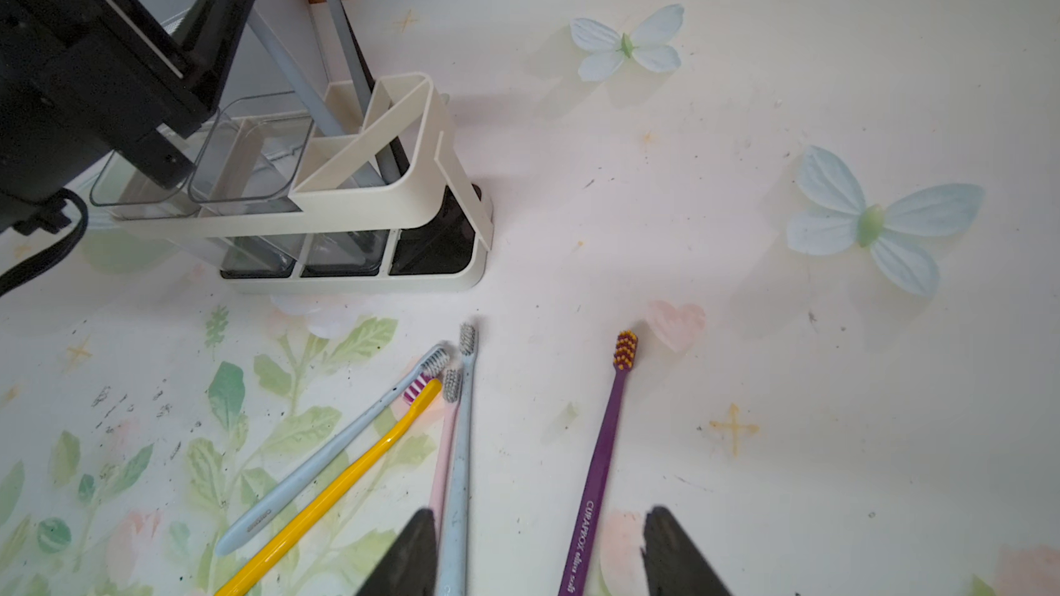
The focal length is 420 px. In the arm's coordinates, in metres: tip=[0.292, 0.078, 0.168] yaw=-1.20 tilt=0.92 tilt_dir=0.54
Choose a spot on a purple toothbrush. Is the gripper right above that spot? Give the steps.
Purple toothbrush: pixel (600, 466)
Spot straight below the gripper: (601, 509)
Gap right in the picture ~ 0.001 m
Gap up in the picture ~ 0.021 m
Picture right, in the arm's axes = (cos(yaw), sin(yaw)) = (cos(-1.20), sin(-1.20)) = (0.362, -0.932)
Picture up, in the arm's axes = (-sin(yaw), cos(yaw)) = (0.932, 0.362)
Move = gap right * picture right + gap up * picture up = 0.001 * (0.362, -0.932) + 0.021 * (0.932, 0.362) = (0.020, 0.007) m
Goal = tip + move = (0.292, 0.078) + (0.020, 0.007) = (0.312, 0.085) m
Length of the move = sqrt(0.020**2 + 0.007**2) = 0.021 m
Lined up (within 0.02 m)? 0.021 >= 0.02, so no
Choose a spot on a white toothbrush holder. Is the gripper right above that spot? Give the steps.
White toothbrush holder: pixel (365, 205)
Spot straight below the gripper: (601, 509)
Gap right in the picture ~ -0.113 m
Gap up in the picture ~ 0.139 m
Picture right, in the arm's axes = (cos(yaw), sin(yaw)) = (cos(-1.20), sin(-1.20)) = (0.362, -0.932)
Picture up, in the arm's axes = (-sin(yaw), cos(yaw)) = (0.932, 0.362)
Move = gap right * picture right + gap up * picture up = -0.113 * (0.362, -0.932) + 0.139 * (0.932, 0.362) = (0.089, 0.156) m
Goal = tip + move = (0.292, 0.078) + (0.089, 0.156) = (0.381, 0.234) m
Length of the move = sqrt(0.089**2 + 0.156**2) = 0.180 m
Lined up (within 0.02 m)? 0.180 >= 0.02, so no
